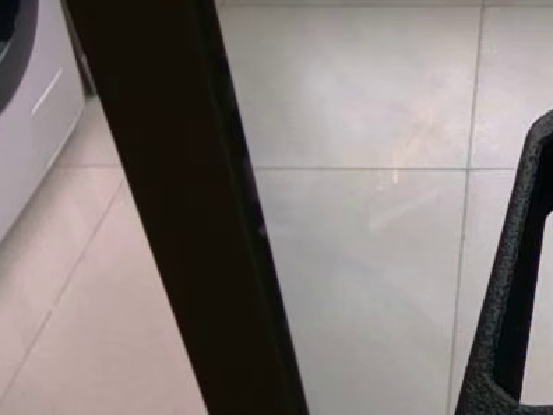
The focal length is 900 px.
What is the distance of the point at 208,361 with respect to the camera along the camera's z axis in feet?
2.737

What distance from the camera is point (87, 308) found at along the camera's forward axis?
146.7 cm

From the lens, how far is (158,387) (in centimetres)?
133.4

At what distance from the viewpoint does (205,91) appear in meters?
0.636

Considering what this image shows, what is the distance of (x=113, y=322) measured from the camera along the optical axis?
4.700 ft

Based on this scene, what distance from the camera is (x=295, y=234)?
2.429 ft

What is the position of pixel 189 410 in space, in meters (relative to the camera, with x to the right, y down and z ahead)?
(-0.110, 0.271, 1.293)

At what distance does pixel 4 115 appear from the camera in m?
1.520

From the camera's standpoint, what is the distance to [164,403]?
1313 millimetres

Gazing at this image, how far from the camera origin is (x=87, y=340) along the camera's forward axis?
55.93 inches

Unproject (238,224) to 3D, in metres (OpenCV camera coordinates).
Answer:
(-0.027, 0.012, 0.713)

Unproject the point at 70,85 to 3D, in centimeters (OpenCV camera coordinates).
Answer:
(-35.3, -22.0, 173.0)
